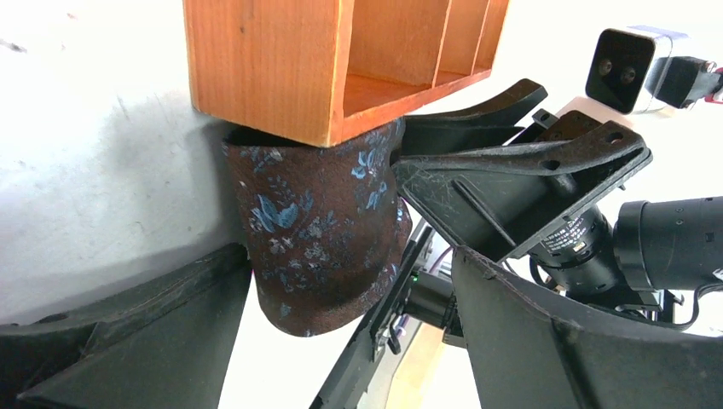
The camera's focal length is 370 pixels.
Prompt: In the left-right direction, how far is the wooden tray at pixel (312,68) from the fingers? Tell me briefly.
Response: Close to 0.006 metres to the left.

